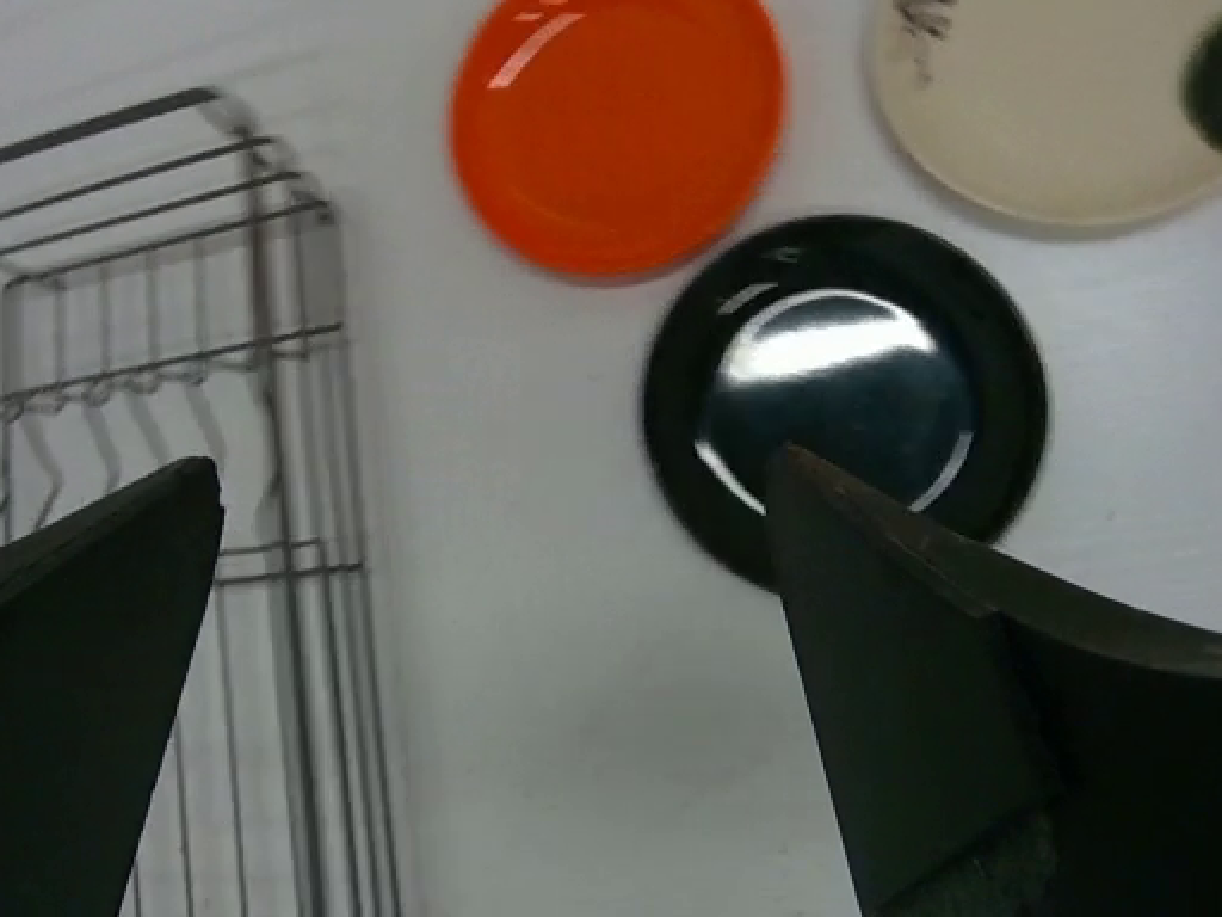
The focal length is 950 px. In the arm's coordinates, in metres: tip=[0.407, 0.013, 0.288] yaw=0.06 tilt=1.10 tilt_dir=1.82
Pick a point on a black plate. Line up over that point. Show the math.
Black plate: at (850, 337)
Going straight down, the gripper lands at: (729, 511)
Gap right in the image ≈ 0.051 m
Gap up in the image ≈ 0.068 m
Image right, in the arm's axes = (cos(yaw), sin(yaw)) = (cos(0.06), sin(0.06)) = (0.998, 0.060)
Image up, in the arm's axes = (-sin(yaw), cos(yaw)) = (-0.060, 0.998)
Move = gap right · image right + gap up · image up = 0.051 · (0.998, 0.060) + 0.068 · (-0.060, 0.998) = (0.047, 0.071) m
New position = tip + move = (0.407, 0.013) + (0.047, 0.071) = (0.454, 0.084) m
Length of the move = √(0.047² + 0.071²) = 0.085 m
Lined up before the move (within 0.02 m)? 0.085 ≥ 0.02, so no
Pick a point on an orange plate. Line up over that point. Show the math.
Orange plate: at (619, 103)
Going straight down, the gripper lands at: (729, 511)
Gap right in the image ≈ -0.039 m
Gap up in the image ≈ 0.182 m
Image right, in the arm's axes = (cos(yaw), sin(yaw)) = (cos(0.06), sin(0.06)) = (0.998, 0.060)
Image up, in the arm's axes = (-sin(yaw), cos(yaw)) = (-0.060, 0.998)
Move = gap right · image right + gap up · image up = -0.039 · (0.998, 0.060) + 0.182 · (-0.060, 0.998) = (-0.050, 0.179) m
New position = tip + move = (0.407, 0.013) + (-0.050, 0.179) = (0.357, 0.192) m
Length of the move = √((-0.050)² + 0.179²) = 0.186 m
Lined up before the move (within 0.02 m)? 0.186 ≥ 0.02, so no
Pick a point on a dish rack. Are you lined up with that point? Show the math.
Dish rack: at (108, 294)
Going straight down, the gripper lands at: (729, 511)
Gap right in the image ≈ -0.326 m
Gap up in the image ≈ 0.122 m
Image right, in the arm's axes = (cos(yaw), sin(yaw)) = (cos(0.06), sin(0.06)) = (0.998, 0.060)
Image up, in the arm's axes = (-sin(yaw), cos(yaw)) = (-0.060, 0.998)
Move = gap right · image right + gap up · image up = -0.326 · (0.998, 0.060) + 0.122 · (-0.060, 0.998) = (-0.333, 0.102) m
New position = tip + move = (0.407, 0.013) + (-0.333, 0.102) = (0.074, 0.115) m
Length of the move = √((-0.333)² + 0.102²) = 0.348 m
Lined up (within 0.02 m)? 0.348 ≥ 0.02, so no
